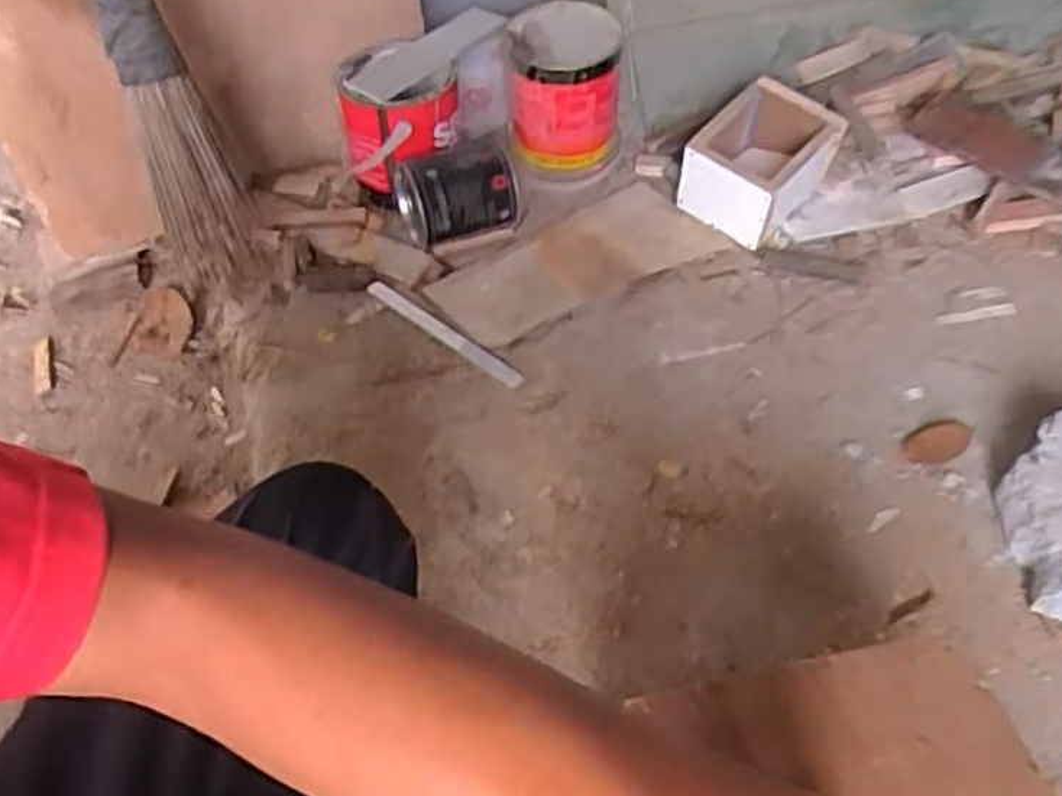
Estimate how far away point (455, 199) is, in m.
1.150
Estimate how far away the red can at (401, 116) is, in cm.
123.7
